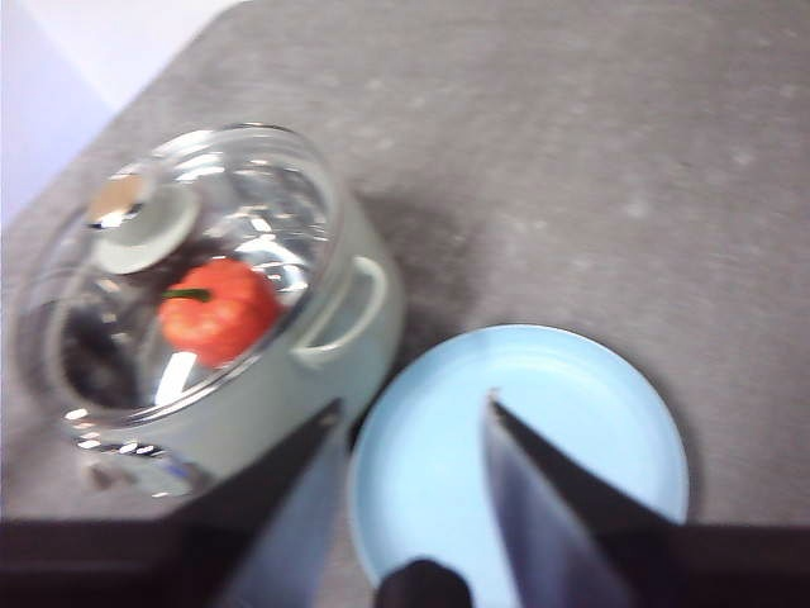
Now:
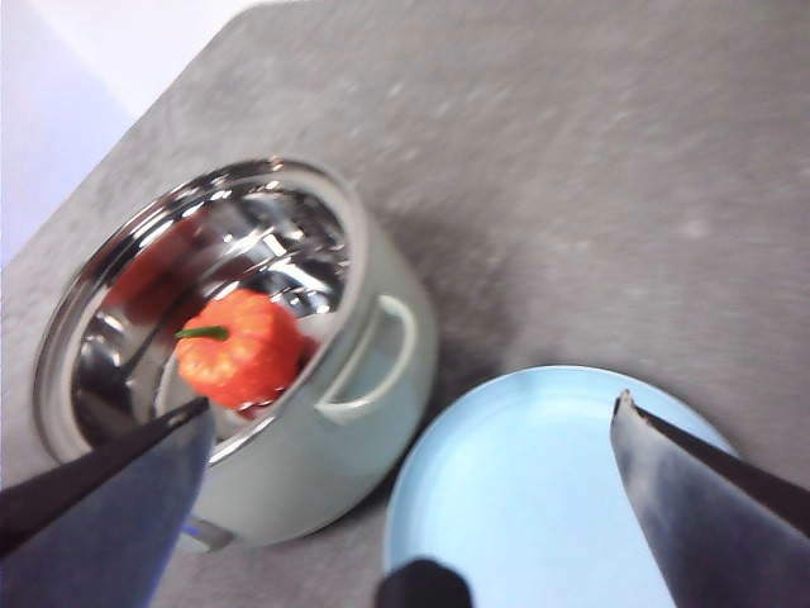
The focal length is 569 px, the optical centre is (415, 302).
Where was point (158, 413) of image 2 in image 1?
[143, 368]
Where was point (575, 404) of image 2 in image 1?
[525, 360]
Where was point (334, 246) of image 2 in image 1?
[313, 221]
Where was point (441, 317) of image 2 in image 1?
[409, 288]
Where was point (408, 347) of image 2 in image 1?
[378, 298]
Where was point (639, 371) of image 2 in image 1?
[581, 330]
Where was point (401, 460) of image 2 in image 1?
[367, 411]
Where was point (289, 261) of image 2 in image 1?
[272, 239]
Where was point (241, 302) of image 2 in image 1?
[224, 268]
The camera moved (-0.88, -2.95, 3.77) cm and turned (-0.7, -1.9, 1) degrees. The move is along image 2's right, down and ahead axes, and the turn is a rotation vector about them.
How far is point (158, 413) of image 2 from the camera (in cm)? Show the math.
Match in image 1: (143, 368)
Lens distortion: small
Corrected for the turn = (143, 368) rotated by (0.7, 1.9, -1) degrees = (167, 365)
Shift in y = 365 - 413 = -48 px
Pixels from centre = 365 - 302 = 63 px
Depth = (focal length · move down - pixels from centre · move ahead) / shift = (569 · (-2.95) - 63 · 3.77) / (-48) = (-1678.55 - 237.51) / (-48) = -1916.06 / (-48) = 39.9 cm
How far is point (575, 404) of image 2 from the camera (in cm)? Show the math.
Match in image 1: (525, 360)
Lens distortion: small
Corrected for the turn = (525, 360) rotated by (0.7, 1.9, -1) degrees = (546, 351)
Shift in y = 351 - 404 = -53 px
Pixels from centre = 351 - 302 = 49 px
Depth = (focal length · move down - pixels from centre · move ahead) / shift = (569 · (-2.95) - 49 · 3.77) / (-53) = (-1678.55 - 184.73) / (-53) = -1863.28 / (-53) = 35.2 cm
